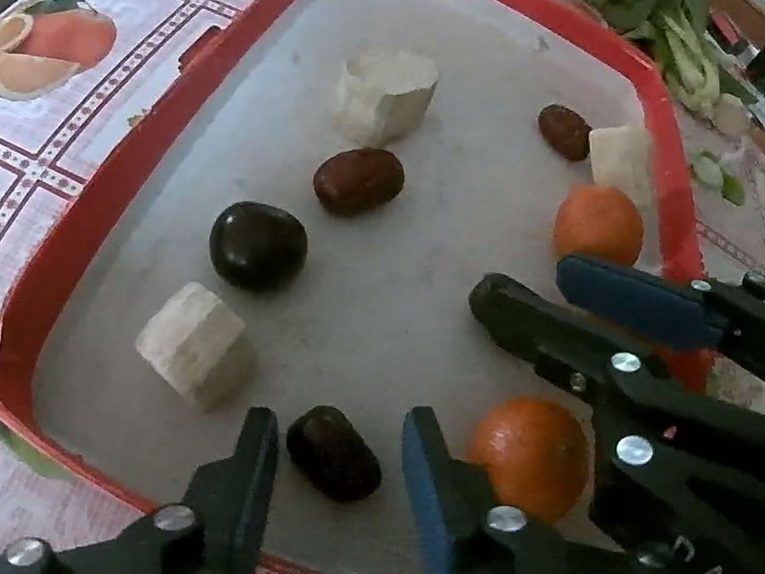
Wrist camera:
* **estimated width of the pale chunk at (197, 346) (inches):** 1.1
* **range to the pale chunk at (197, 346) (inches):** 4.5
* **sensor-to-red-rimmed tray distance (inches):** 5.2
